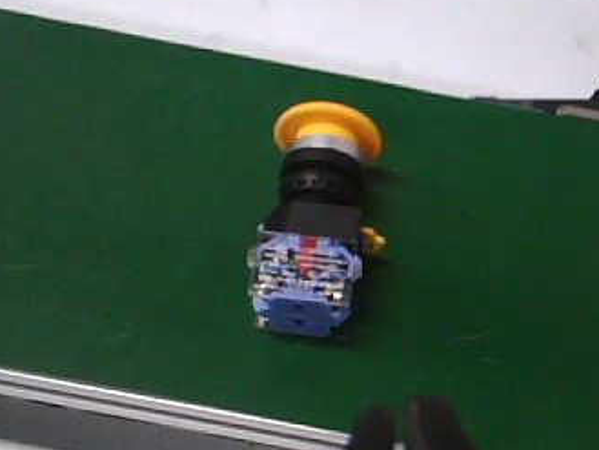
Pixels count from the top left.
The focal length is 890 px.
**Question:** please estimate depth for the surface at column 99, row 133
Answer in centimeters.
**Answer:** 34.0 centimeters

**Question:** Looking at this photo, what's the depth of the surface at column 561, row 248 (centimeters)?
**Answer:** 31.5 centimeters

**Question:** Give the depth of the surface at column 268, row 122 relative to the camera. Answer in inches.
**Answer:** 13.5 inches

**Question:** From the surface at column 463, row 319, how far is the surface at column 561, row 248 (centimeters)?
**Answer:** 4.8 centimeters

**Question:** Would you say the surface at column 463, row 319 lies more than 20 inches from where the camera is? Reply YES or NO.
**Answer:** NO

